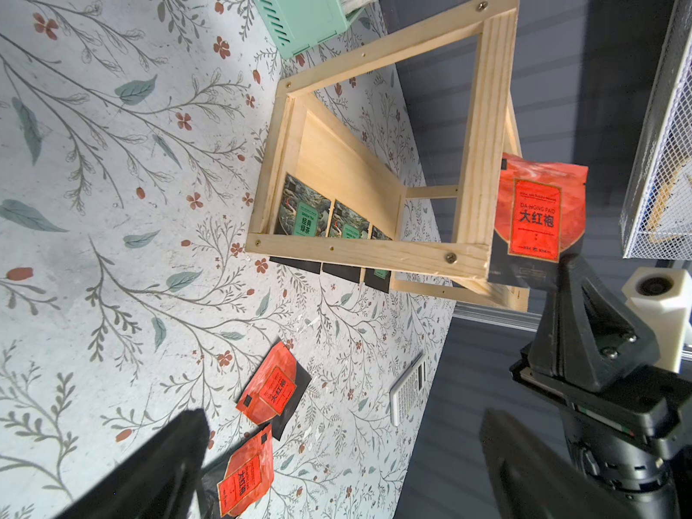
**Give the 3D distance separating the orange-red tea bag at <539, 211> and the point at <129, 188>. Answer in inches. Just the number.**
11.8

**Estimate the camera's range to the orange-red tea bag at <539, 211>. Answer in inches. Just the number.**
8.0

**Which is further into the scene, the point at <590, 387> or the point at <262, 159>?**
point at <262, 159>

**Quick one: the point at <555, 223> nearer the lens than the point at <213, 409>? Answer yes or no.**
yes

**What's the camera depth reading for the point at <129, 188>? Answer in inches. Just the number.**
8.5

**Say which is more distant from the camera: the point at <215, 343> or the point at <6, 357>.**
point at <215, 343>

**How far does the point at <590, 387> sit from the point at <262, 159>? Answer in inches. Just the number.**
13.0

